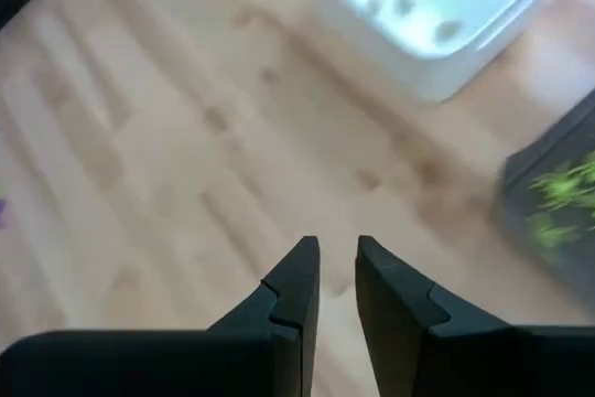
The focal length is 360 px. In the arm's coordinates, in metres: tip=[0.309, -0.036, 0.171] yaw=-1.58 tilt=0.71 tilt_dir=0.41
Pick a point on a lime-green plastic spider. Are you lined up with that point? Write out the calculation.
Lime-green plastic spider: at (558, 183)
Spot straight below the gripper: (399, 283)
Offset right in the image: about 0.113 m
Offset up in the image: about 0.067 m
Image right, in the arm's axes = (cos(yaw), sin(yaw)) = (cos(-1.58), sin(-1.58)) = (-0.009, -1.000)
Image up, in the arm's axes = (-sin(yaw), cos(yaw)) = (1.000, -0.009)
Move = offset right * image right + offset up * image up = 0.113 * (-0.009, -1.000) + 0.067 * (1.000, -0.009) = (0.066, -0.114) m
New position = tip + move = (0.309, -0.036) + (0.066, -0.114) = (0.375, -0.150) m
Distance to move = sqrt(0.066^2 + (-0.114)^2) = 0.132 m
Lined up (within 0.02 m)? 0.132 >= 0.02, so no
